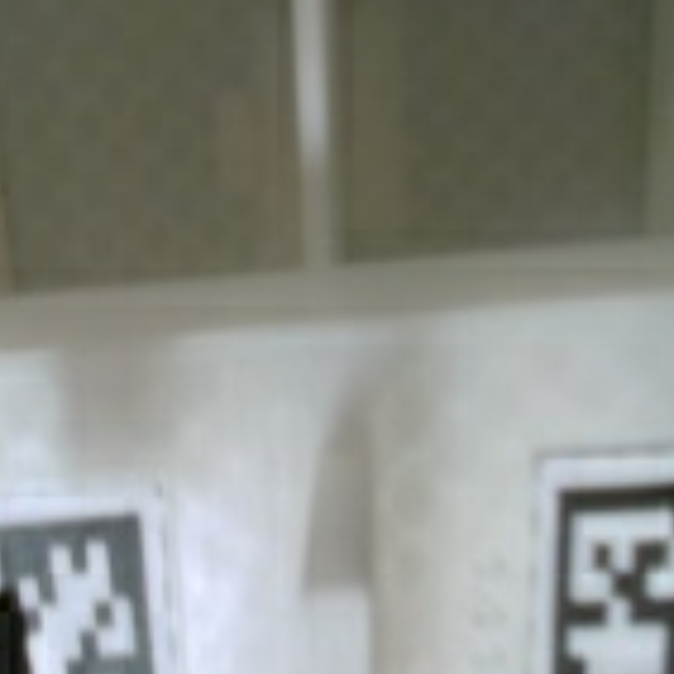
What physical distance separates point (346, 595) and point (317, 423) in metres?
0.017

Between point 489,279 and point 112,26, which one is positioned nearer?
point 489,279

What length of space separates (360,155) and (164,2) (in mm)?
39

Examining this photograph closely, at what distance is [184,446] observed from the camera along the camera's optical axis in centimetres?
9.8

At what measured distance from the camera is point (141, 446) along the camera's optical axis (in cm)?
9.8

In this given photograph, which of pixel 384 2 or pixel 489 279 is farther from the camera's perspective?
pixel 384 2

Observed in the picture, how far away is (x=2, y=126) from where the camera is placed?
5.69 inches

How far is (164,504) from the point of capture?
0.100m

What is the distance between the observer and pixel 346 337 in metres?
0.093

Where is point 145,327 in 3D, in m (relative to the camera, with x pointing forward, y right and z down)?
(0.096, -0.024, -0.001)

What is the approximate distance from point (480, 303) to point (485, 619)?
0.026 meters

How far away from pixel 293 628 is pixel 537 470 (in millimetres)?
35

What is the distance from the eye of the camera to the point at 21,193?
0.147 m

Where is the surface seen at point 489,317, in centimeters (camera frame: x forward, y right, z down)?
(9.2, 1.9, -0.1)

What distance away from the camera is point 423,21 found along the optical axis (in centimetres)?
13.7

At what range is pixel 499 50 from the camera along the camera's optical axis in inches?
5.43

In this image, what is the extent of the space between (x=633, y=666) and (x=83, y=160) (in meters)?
0.108

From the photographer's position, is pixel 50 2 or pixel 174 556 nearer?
pixel 174 556

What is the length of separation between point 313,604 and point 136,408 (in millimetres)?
29

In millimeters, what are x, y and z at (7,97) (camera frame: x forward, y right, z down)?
(143, -62, -25)

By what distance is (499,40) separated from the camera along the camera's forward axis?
13.8 cm
